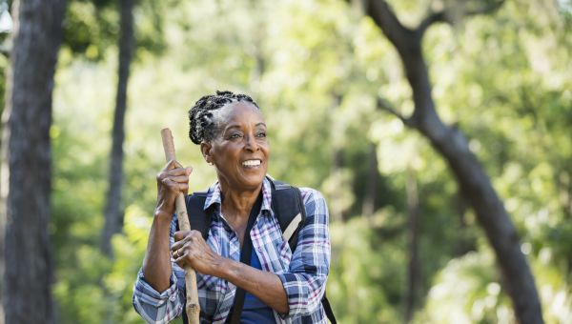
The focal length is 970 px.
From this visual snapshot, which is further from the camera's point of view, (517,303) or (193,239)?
(517,303)

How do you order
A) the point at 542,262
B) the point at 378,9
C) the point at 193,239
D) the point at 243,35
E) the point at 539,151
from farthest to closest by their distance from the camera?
the point at 243,35 → the point at 539,151 → the point at 542,262 → the point at 378,9 → the point at 193,239

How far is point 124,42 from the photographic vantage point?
1311 centimetres

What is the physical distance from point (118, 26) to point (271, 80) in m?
5.92

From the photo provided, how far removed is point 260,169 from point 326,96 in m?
14.9

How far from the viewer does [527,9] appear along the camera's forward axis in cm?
1212

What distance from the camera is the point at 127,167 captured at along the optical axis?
16.2 m

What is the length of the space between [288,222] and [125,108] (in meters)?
10.6

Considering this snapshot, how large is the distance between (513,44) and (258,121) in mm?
12750

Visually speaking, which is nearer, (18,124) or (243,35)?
(18,124)

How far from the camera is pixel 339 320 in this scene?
2180 centimetres

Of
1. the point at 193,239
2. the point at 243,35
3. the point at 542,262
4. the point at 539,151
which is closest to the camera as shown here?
the point at 193,239

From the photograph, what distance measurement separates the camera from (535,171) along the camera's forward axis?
68.9 ft

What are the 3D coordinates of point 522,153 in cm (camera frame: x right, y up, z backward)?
(538, 18, -2205)

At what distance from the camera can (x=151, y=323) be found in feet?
10.9

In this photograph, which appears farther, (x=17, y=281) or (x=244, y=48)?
(x=244, y=48)

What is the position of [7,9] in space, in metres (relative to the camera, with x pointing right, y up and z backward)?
(-2.85, 1.56, -9.92)

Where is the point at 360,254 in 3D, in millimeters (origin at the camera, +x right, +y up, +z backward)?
(1963, -2438, -25484)

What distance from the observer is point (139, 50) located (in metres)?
15.8

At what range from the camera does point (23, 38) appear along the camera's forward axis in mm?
7496

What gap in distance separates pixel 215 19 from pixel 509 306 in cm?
1224

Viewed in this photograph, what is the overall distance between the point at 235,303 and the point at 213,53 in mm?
20736

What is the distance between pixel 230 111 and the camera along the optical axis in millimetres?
3445
